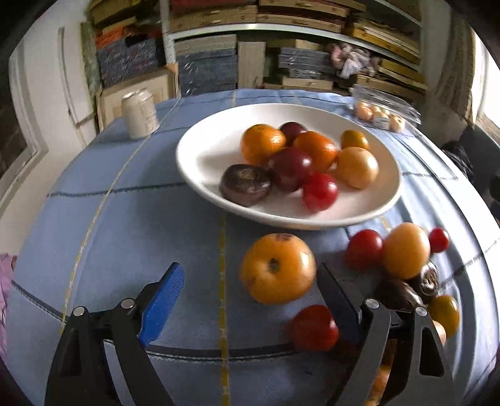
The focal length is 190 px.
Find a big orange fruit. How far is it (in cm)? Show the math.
Location: (278, 267)
Opposite edges: (247, 289), (309, 248)
Size in pixels = √((309 - 247)² + (289 - 248)²) = 74 px
Physical size ≈ 4.5 cm
Distance from the camera = focal length · physical size / size in pixels = 190 · 4.5 / 74 = 11.6 cm
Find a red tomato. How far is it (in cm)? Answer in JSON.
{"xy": [313, 329], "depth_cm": 8.5}
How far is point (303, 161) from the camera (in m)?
0.15
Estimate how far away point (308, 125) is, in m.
0.27
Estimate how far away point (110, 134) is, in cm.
33.0
